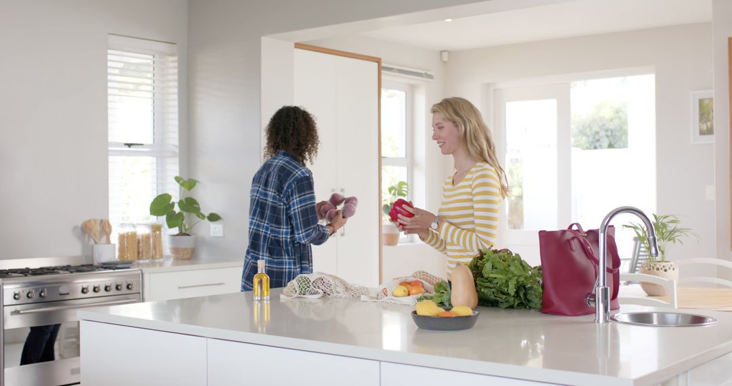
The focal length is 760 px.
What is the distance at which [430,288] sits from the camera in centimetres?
247

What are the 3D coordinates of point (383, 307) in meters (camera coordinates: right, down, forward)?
(0.05, 0.35, 2.34)

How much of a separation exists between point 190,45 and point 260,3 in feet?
2.30

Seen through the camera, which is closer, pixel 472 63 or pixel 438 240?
pixel 438 240

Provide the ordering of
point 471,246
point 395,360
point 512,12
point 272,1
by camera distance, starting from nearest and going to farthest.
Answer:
point 395,360 → point 471,246 → point 272,1 → point 512,12

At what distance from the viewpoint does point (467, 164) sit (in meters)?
2.80

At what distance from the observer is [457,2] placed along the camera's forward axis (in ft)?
12.2

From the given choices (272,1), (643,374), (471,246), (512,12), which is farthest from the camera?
(512,12)

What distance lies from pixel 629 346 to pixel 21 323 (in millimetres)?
2908

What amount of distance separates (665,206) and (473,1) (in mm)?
3211

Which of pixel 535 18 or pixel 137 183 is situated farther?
pixel 535 18

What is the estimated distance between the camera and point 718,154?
426 cm

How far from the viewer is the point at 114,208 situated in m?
4.72

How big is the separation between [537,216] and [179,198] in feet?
11.4

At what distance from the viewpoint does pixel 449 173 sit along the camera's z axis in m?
7.25

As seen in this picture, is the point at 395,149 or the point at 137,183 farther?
the point at 395,149

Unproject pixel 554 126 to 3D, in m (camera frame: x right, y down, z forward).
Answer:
(1.72, -0.60, 6.95)

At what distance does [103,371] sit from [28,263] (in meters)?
2.12

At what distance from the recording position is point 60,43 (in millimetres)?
4375

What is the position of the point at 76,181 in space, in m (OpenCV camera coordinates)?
(-1.68, -0.07, 4.43)

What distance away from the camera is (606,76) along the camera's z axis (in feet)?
21.3

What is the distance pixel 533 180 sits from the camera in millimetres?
7059

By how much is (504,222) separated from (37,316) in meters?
4.61
